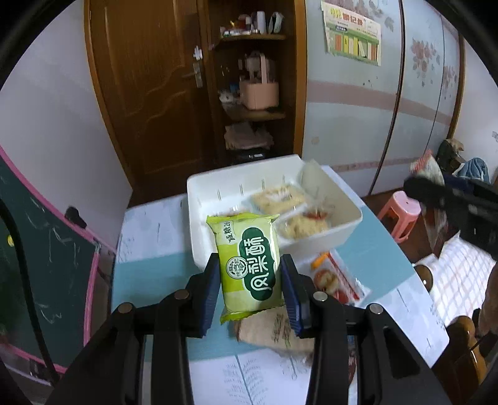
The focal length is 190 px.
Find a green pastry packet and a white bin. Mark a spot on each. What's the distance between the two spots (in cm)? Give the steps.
Green pastry packet: pixel (247, 262), depth ≈ 10.7 cm
White bin: pixel (349, 229), depth ≈ 31.7 cm
Gap in the image plane ≈ 18.6 cm
Depth gap = 31.7 − 10.7 = 21.0 cm
Straight-line distance = √(gap in the image plane² + depth gap²) = √(18.6² + 21.0²) = 28.1 cm
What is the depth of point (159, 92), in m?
1.070
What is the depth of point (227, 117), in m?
1.318
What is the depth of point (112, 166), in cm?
120.3
